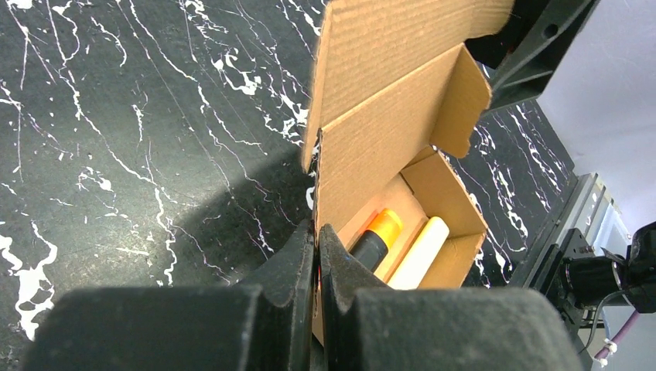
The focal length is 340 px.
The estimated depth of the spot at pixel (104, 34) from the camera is 23.3 centimeters.
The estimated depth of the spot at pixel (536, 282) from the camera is 42.1 centimeters.
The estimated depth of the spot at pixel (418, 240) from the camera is 31.6 centimeters.
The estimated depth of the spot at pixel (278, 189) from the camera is 26.8 centimeters.
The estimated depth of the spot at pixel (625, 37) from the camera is 51.5 centimeters.
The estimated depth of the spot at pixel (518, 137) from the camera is 52.0 centimeters.
